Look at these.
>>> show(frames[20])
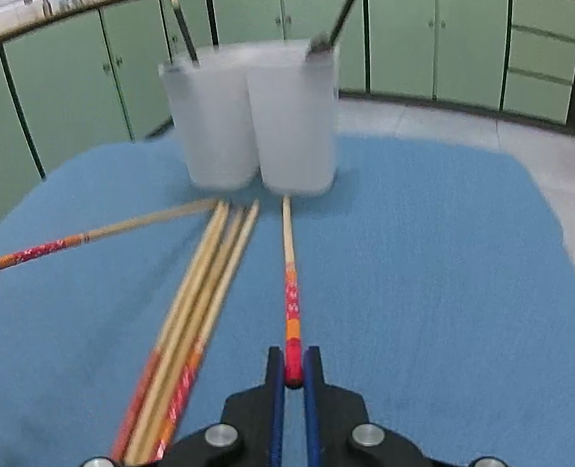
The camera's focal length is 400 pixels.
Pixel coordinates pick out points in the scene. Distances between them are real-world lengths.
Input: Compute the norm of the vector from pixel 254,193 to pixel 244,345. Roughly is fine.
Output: Taking depth into account, pixel 254,193 and pixel 244,345 are 17 cm apart.
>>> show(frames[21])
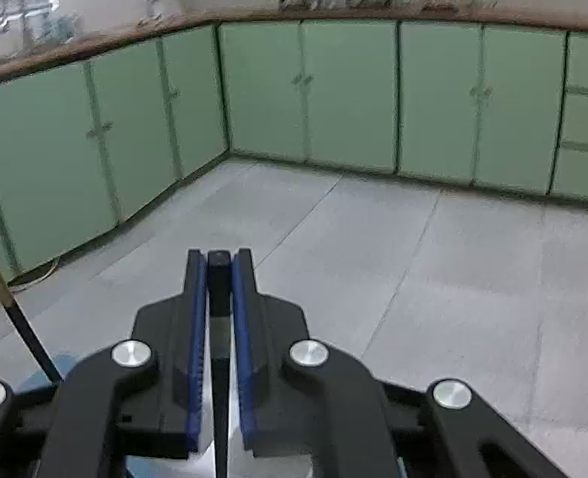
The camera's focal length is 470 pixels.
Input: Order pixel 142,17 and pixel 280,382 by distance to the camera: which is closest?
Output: Comparing pixel 142,17 with pixel 280,382, the nearer to the camera is pixel 280,382.
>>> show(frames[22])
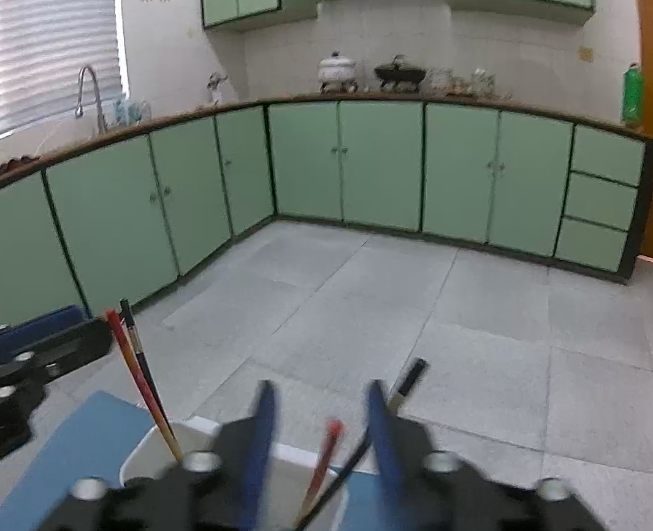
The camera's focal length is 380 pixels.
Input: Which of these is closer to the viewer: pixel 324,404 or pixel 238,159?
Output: Weighing pixel 324,404 against pixel 238,159 for camera distance, the nearer is pixel 324,404.
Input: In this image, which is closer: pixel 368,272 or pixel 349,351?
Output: Between pixel 349,351 and pixel 368,272, the nearer to the camera turns out to be pixel 349,351.
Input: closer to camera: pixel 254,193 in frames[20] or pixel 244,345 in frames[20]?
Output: Comparing pixel 254,193 in frames[20] and pixel 244,345 in frames[20], the smaller distance from the camera belongs to pixel 244,345 in frames[20].
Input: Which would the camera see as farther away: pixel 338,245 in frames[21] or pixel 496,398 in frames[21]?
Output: Ranking pixel 338,245 in frames[21] and pixel 496,398 in frames[21] by depth, the farther comes out as pixel 338,245 in frames[21].
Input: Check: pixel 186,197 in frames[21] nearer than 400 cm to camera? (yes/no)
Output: Yes.
